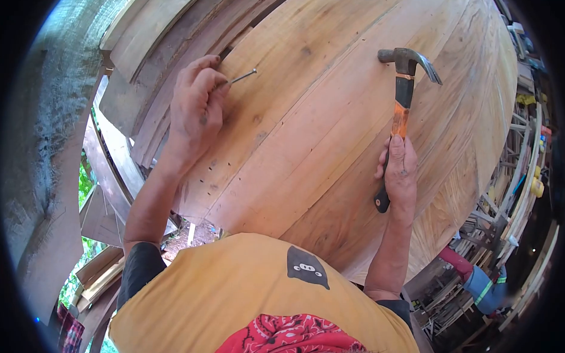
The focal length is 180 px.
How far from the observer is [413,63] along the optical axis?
190 mm

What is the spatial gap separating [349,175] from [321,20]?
29.8 centimetres

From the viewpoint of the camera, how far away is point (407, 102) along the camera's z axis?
0.230 m

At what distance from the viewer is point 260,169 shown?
320mm

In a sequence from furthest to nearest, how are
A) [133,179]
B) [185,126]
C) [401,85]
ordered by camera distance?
[133,179], [401,85], [185,126]

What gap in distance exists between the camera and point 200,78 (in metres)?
0.192

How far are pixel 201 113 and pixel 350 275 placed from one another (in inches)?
22.42

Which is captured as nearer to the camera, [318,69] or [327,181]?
[318,69]

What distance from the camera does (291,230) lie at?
38.1cm

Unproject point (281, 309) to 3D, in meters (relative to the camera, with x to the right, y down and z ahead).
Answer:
(-0.001, 0.149, 0.167)

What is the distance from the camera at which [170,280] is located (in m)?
0.169

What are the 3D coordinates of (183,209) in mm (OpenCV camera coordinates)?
(-203, 67, 336)

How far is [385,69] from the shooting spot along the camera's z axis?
265 millimetres

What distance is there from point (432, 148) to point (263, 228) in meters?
0.449

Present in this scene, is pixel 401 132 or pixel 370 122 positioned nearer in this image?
pixel 401 132

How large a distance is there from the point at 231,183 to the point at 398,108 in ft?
1.060

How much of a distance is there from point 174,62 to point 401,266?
58.4 cm

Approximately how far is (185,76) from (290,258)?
0.321m

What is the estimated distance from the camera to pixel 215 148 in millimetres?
296

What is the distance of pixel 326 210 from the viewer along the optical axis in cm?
37.1

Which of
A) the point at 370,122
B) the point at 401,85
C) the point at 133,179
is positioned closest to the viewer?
the point at 401,85

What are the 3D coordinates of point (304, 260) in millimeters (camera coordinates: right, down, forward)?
(39, 147, 299)

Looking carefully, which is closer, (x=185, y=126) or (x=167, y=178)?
(x=185, y=126)
